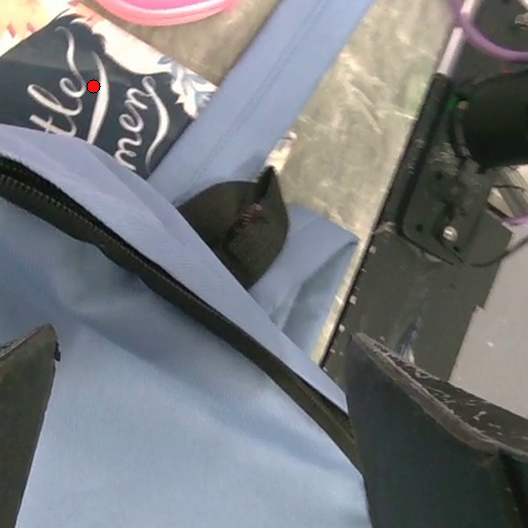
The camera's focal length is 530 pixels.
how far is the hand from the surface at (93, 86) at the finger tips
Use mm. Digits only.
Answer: 161
